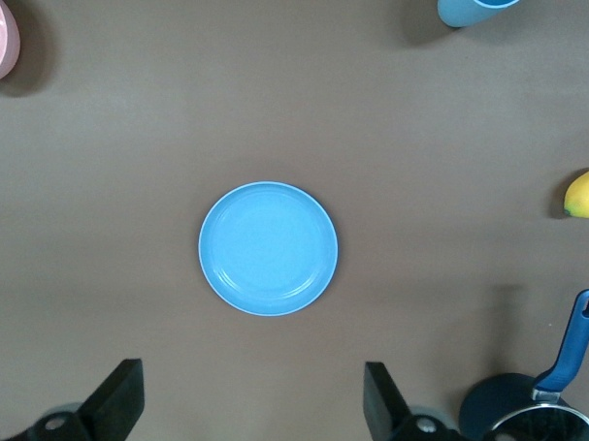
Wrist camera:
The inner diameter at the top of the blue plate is 0.187 m.
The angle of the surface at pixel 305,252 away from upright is 88 degrees.
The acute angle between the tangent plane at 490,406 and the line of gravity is 2 degrees.
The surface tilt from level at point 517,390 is 86 degrees.
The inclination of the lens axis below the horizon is 79 degrees.
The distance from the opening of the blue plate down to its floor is 0.012 m.
